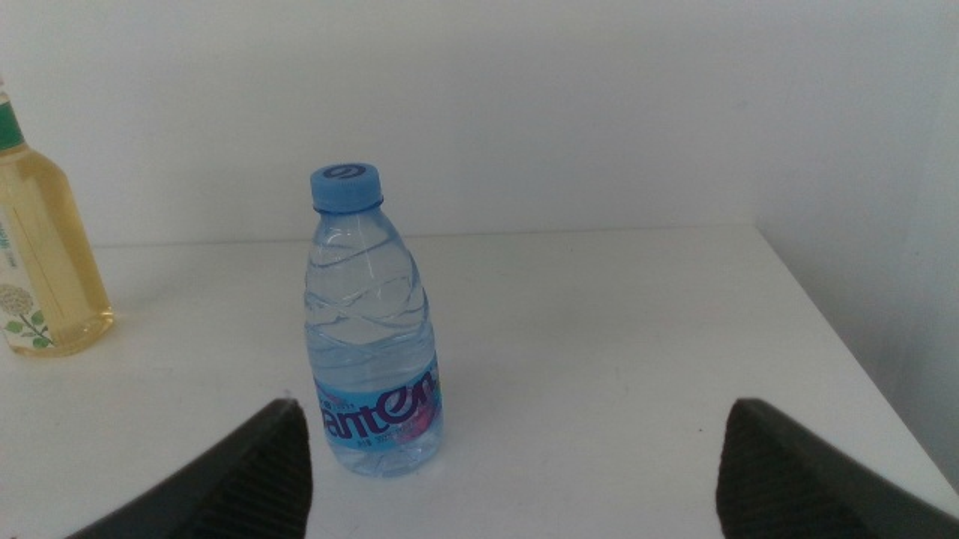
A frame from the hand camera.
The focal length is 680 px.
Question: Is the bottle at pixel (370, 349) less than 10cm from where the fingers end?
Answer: no

